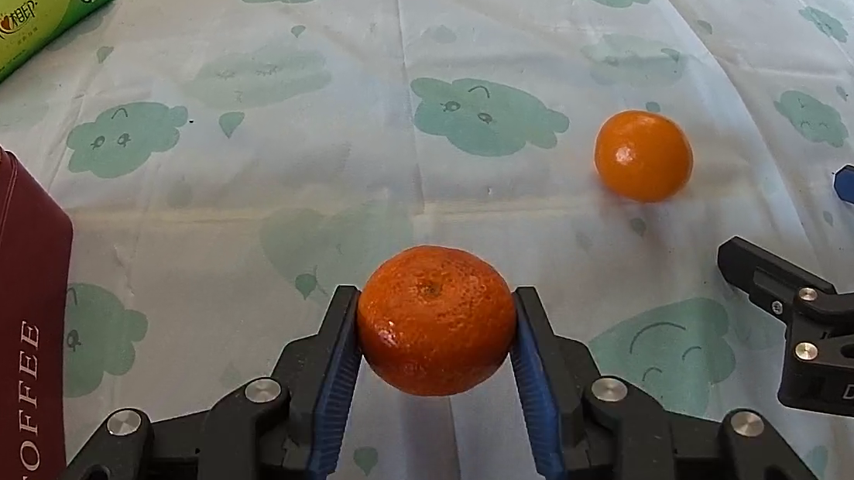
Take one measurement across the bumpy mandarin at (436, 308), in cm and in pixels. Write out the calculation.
Real size ≈ 3.5 cm
Endpoints: (436, 246), (436, 397)
Apparent size = 397 - 246 = 151 px
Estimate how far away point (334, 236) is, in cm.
16.4
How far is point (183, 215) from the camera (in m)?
0.164
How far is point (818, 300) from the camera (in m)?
0.110
